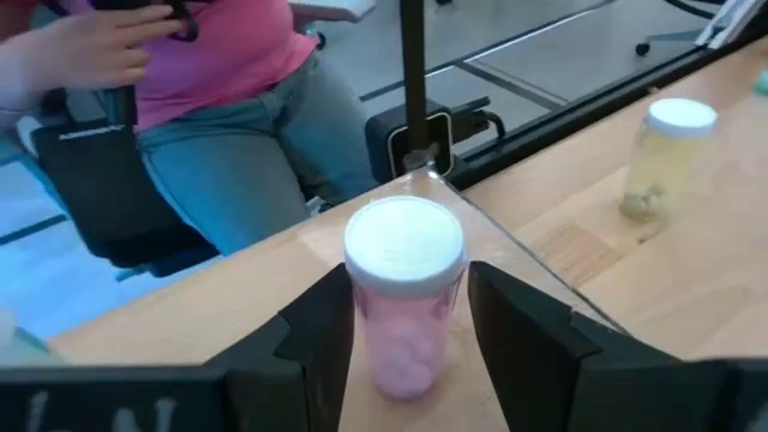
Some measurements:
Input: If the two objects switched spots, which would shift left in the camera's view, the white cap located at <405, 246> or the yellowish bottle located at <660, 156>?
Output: the yellowish bottle
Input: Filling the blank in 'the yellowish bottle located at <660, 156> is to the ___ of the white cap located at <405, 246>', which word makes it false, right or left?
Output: left
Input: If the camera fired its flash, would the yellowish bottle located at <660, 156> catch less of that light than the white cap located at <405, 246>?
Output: yes
